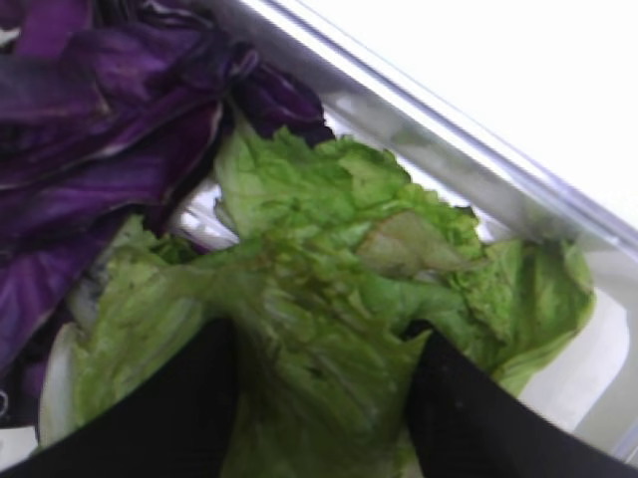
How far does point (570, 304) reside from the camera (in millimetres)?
116

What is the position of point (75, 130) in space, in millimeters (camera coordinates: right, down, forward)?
(-58, -22, 116)

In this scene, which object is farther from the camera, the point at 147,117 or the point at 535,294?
the point at 535,294

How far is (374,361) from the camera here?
0.097 meters

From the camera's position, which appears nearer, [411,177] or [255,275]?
[255,275]

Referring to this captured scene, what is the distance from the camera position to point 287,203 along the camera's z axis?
12.1 centimetres

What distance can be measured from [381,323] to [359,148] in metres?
0.045

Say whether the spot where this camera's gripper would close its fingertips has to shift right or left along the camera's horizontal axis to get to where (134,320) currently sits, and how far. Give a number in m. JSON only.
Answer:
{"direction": "left", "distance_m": 0.042}

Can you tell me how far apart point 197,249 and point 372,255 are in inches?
1.85

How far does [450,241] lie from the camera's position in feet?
0.401

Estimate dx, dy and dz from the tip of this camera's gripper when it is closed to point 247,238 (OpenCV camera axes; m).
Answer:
(-0.019, -0.029, 0.003)

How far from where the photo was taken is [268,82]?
0.382 ft

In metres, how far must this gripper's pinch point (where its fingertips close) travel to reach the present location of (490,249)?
0.054

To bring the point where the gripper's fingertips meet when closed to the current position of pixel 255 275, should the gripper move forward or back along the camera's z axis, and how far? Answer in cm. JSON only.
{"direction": "back", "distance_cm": 1.7}

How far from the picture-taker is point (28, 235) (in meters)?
0.112

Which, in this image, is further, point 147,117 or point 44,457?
point 147,117

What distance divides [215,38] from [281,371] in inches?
2.84

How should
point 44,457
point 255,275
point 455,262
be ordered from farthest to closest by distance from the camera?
point 455,262
point 255,275
point 44,457

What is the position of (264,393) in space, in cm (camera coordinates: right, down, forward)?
(-1.2, 3.6, 10.4)

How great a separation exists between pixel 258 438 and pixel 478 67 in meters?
0.107

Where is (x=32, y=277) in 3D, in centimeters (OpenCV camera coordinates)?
(-6.9, 1.3, 11.7)

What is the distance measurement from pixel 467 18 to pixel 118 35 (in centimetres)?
8.6

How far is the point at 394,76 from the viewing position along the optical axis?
130mm

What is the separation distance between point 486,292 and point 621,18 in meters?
0.080

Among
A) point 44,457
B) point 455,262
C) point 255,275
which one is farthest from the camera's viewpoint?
point 455,262

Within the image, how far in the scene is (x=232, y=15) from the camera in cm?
11.2

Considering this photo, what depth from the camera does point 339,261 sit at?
0.333 feet
